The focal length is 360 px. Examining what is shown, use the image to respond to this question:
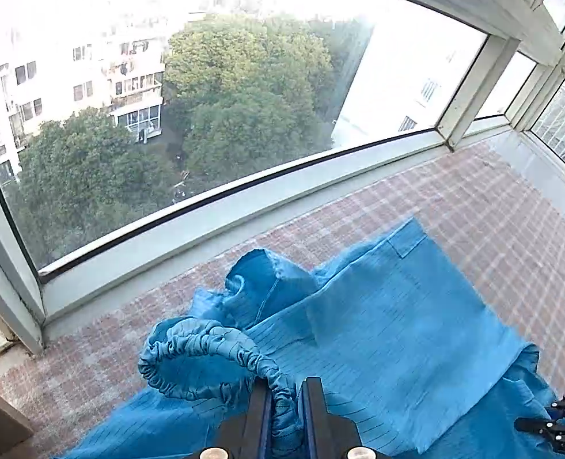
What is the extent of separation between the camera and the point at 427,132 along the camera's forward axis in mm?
719

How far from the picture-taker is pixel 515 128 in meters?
1.06

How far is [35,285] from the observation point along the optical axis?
27.4cm

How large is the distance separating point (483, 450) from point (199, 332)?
1.152 ft

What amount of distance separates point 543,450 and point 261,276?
1.240ft

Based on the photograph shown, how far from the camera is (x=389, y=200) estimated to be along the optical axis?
20.87 inches

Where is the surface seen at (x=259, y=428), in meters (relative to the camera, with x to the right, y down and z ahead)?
(-0.006, 0.051, 0.082)

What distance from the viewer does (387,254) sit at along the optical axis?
0.43m

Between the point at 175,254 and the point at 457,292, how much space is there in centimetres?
35.2

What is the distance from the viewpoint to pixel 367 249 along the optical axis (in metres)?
0.43

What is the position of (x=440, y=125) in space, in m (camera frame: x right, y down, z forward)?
(0.347, -0.245, 0.721)

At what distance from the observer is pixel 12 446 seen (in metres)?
0.19

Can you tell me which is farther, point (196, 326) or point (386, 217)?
point (386, 217)

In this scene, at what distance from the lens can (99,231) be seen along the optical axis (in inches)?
13.33

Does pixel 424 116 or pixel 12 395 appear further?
pixel 424 116

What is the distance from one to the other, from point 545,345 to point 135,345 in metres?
0.56
